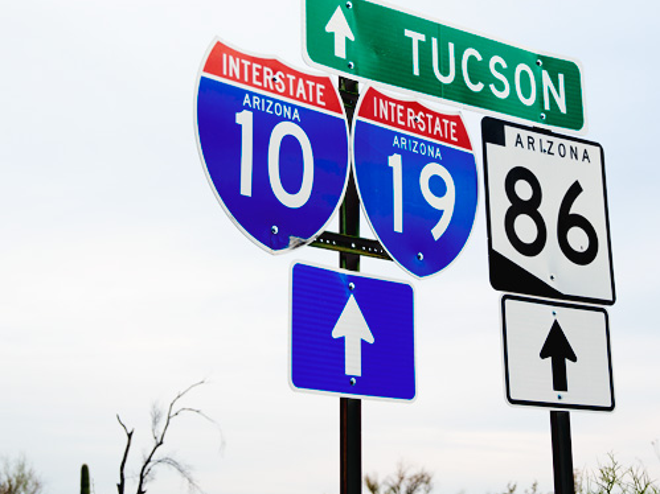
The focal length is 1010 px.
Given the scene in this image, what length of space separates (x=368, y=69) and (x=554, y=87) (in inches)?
55.8

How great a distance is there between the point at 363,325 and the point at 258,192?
3.10 feet

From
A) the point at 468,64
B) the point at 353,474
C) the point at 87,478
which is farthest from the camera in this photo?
the point at 87,478

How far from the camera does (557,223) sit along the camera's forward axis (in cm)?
614

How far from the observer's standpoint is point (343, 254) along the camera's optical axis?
5868 millimetres

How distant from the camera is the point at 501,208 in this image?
5.95 metres

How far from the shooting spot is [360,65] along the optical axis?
615 cm

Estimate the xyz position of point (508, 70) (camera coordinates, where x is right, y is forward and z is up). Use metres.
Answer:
(1.19, 6.66, 1.18)

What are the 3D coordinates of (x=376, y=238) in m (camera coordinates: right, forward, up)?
(0.28, 6.01, 0.05)

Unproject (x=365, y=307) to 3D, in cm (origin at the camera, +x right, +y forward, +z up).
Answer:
(20, 573, -34)

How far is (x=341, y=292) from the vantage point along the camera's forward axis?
5646 millimetres

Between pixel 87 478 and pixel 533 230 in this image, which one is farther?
pixel 87 478

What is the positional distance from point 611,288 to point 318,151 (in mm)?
2006

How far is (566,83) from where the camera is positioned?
6.82m

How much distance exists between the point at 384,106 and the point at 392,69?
236 millimetres

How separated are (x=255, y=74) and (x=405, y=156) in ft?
3.58

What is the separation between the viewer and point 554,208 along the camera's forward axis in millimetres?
6168

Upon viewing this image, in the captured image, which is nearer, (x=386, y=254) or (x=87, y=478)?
(x=386, y=254)

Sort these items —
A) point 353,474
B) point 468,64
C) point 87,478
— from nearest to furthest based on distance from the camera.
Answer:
point 353,474
point 468,64
point 87,478

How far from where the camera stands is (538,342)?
5.68 meters

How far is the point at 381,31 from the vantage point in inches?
246

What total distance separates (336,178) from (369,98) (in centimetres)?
61
